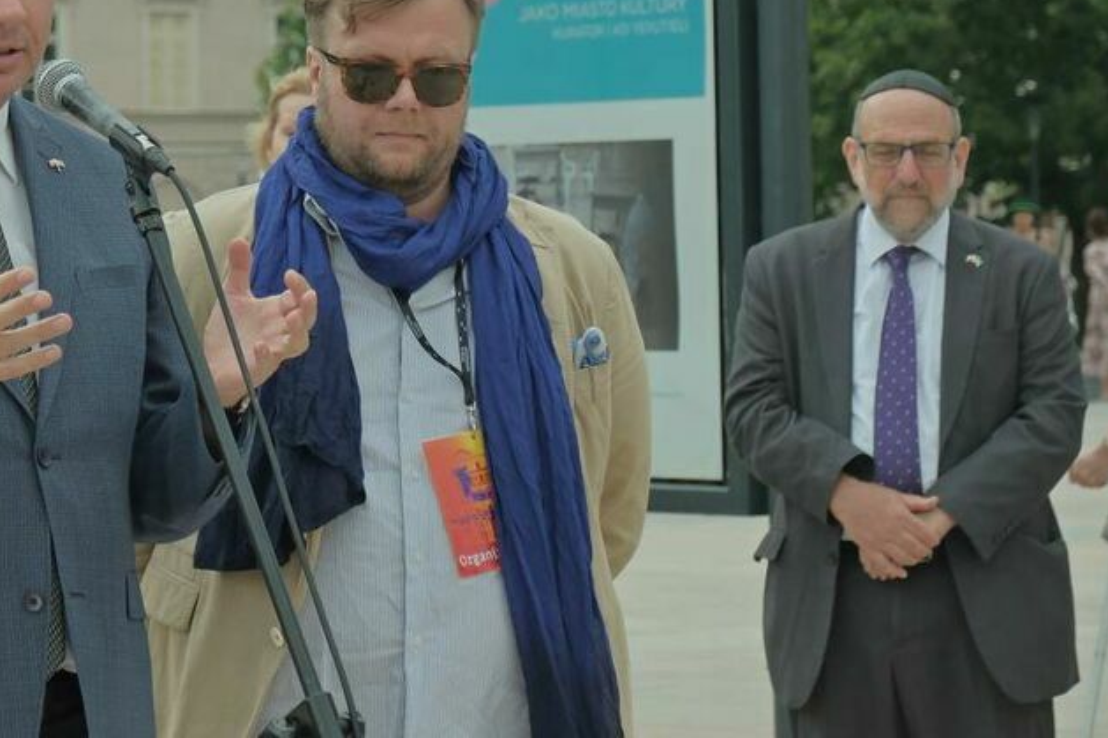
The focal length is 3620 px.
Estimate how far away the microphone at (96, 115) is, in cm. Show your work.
Edge pixels: (36, 72), (174, 169)
Physical span across the line of sight: about 20.9 cm
Span in the image = sqrt((174 - 36)^2 + (169 - 72)^2) = 169 px
Depth = focal length * physical span / span in the image = 3620 * 20.9 / 169 = 447.7 cm
